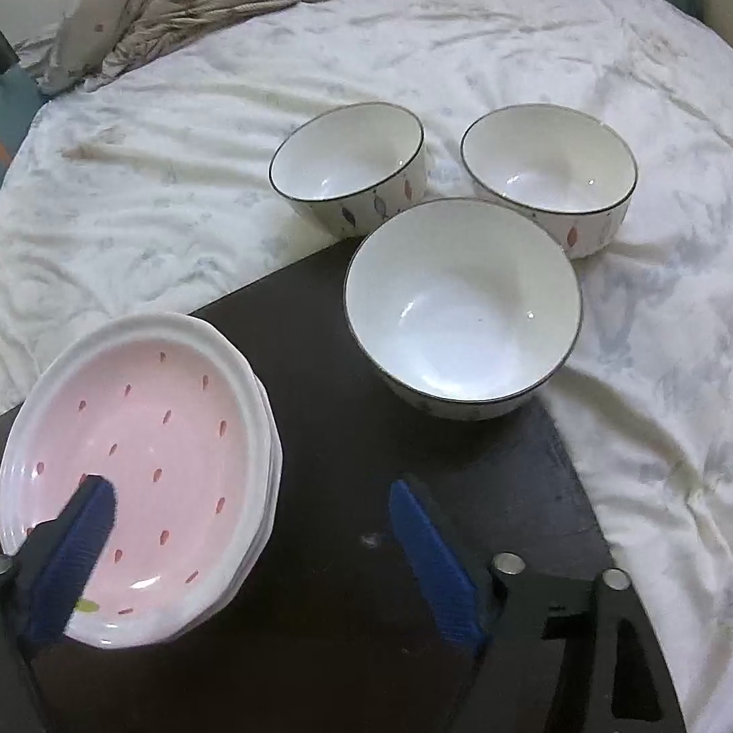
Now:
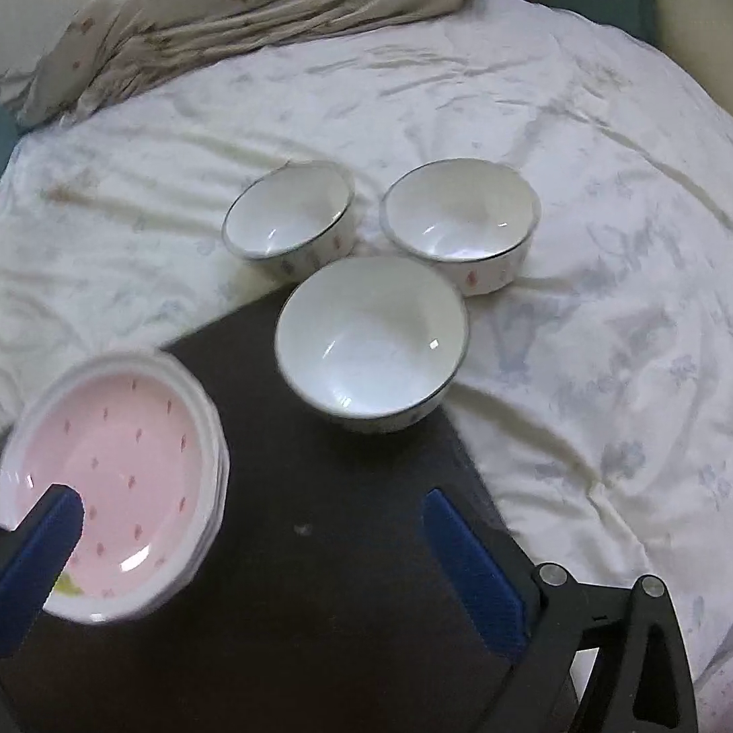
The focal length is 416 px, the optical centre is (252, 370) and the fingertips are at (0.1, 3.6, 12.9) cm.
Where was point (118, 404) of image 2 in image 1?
[143, 379]
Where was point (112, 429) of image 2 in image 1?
[135, 409]
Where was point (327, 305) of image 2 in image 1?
[405, 260]
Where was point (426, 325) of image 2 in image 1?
[522, 290]
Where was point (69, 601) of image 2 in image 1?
[82, 617]
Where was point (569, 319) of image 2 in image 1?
[670, 293]
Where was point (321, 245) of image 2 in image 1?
[389, 191]
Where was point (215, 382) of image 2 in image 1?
[262, 354]
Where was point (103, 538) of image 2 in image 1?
[122, 543]
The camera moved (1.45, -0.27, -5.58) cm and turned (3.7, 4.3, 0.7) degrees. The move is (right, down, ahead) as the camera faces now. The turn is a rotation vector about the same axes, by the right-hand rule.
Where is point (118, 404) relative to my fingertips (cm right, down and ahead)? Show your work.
Match in image 1: (143, 379)
Lens distortion: small
Without the rotation = (143, 379) rotated by (-3.7, -4.3, -0.7) degrees = (109, 408)
Shift in x = 109 − 118 = -9 px, too small to triangulate
Depth ≈ 31.2 cm
Right of the camera ≈ -10.4 cm
Down from the camera ≈ 2.6 cm
Offset = (right, down, depth) − fingertips = (-10.4, 2.6, 31.2) − (0.1, 3.6, 12.9) = (-10.5, -1.0, 18.3) cm
Would the fingertips close on that exact spot? no
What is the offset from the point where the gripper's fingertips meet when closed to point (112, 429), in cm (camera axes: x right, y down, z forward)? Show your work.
Match in image 1: (135, 409)
Lens distortion: too large to triangulate
Depth ≈ 30.7 cm
Right of the camera ≈ -10.8 cm
Down from the camera ≈ 4.6 cm
Offset = (right, down, depth) − fingertips = (-10.8, 4.6, 30.7) − (0.1, 3.6, 12.9) = (-10.9, 1.0, 17.8) cm
Would the fingertips close on that exact spot? no
